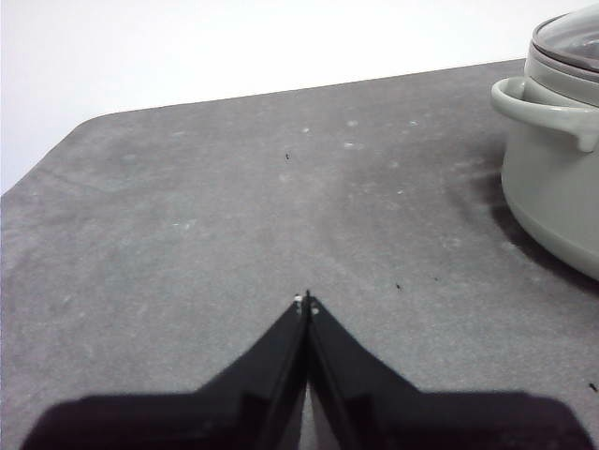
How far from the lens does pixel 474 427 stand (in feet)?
0.171

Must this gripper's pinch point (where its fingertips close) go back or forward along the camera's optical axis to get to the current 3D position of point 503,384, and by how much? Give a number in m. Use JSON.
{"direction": "forward", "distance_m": 0.107}

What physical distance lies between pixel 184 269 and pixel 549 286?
0.278 m

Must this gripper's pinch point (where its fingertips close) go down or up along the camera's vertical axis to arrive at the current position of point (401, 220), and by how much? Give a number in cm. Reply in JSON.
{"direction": "up", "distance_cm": 3.1}

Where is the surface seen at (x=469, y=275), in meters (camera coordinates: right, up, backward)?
(0.120, -0.037, -0.315)

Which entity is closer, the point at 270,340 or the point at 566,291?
the point at 270,340

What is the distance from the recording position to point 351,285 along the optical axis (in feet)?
1.051

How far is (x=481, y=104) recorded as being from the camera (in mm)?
583

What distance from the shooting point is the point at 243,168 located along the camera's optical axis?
0.509 m

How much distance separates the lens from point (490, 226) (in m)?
0.360

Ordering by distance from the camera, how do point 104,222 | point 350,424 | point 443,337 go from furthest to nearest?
point 104,222 > point 443,337 > point 350,424

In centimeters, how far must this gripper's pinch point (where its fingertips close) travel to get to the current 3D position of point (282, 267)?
21.5

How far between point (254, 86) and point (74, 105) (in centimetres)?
31.5

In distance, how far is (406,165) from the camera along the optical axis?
18.40 inches

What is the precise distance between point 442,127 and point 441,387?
0.380 metres

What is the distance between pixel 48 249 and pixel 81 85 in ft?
1.431

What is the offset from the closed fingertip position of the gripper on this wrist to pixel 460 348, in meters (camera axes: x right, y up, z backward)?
(0.095, -0.049, -0.131)

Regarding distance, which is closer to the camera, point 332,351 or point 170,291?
point 332,351

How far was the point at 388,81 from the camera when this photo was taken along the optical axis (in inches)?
28.56

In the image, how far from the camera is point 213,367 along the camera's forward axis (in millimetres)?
273

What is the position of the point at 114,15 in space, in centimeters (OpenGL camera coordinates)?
(-30.5, 33.5, -68.1)

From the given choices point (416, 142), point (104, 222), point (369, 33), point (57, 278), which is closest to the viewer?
point (57, 278)

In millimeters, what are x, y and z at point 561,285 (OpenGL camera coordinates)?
(176, -41, -295)

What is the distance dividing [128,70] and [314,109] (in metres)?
0.334

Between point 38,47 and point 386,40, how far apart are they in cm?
57.4

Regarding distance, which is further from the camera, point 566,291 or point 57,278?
point 57,278

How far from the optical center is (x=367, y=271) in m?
0.331
